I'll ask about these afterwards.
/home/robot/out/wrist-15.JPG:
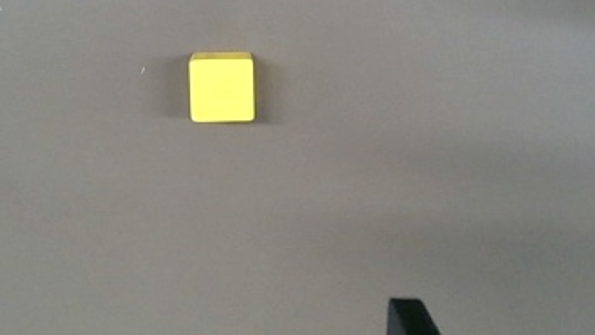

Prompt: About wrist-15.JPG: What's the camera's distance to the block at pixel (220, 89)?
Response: 52.9 cm

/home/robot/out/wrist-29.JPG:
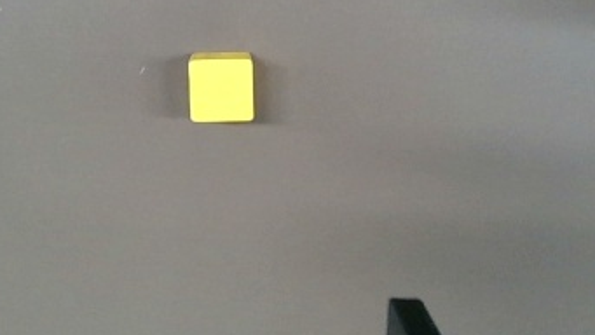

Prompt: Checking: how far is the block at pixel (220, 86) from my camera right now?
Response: 52.9 cm

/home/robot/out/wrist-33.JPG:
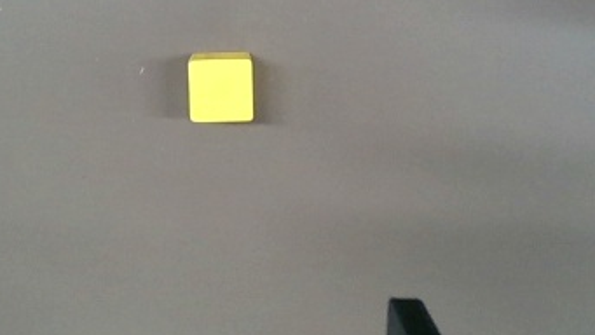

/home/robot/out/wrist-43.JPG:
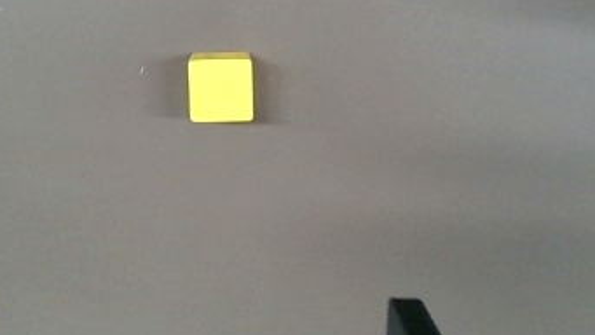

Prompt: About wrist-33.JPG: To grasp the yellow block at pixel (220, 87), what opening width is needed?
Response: 5.0 cm

